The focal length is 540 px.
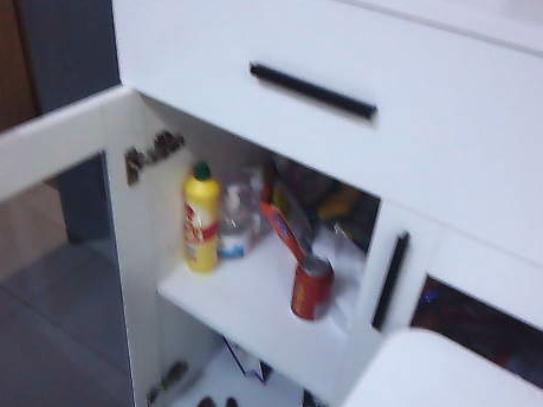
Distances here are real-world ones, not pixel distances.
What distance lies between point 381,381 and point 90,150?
0.450 metres

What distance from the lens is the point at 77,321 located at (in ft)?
2.801

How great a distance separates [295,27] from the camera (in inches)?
21.38

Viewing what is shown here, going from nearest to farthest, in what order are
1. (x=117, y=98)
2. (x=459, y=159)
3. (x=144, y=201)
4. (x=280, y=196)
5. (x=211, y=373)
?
(x=459, y=159), (x=117, y=98), (x=144, y=201), (x=280, y=196), (x=211, y=373)

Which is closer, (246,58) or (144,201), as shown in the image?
(246,58)

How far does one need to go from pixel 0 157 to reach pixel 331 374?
582 mm

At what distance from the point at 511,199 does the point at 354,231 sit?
606mm

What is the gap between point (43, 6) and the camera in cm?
128.8

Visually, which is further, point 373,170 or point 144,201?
point 144,201

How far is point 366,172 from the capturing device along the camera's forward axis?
0.577m

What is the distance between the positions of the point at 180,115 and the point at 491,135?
50.1 cm

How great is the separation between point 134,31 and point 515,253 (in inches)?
20.09

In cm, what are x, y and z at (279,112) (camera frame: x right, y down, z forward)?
(0.9, -10.2, 60.6)

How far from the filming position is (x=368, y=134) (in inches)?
21.79

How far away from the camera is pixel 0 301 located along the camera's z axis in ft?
2.255

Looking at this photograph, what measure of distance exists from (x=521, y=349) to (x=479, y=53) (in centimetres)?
40.8

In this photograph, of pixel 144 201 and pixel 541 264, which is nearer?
pixel 541 264

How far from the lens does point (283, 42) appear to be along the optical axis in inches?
22.04

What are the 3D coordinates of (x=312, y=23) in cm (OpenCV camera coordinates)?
(4.1, -17.8, 53.0)

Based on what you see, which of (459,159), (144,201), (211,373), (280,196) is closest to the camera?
(459,159)

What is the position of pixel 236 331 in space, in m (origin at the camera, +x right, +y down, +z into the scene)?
(-0.061, 0.220, 0.922)

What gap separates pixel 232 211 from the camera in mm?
1016

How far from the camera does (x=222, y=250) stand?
3.387 ft
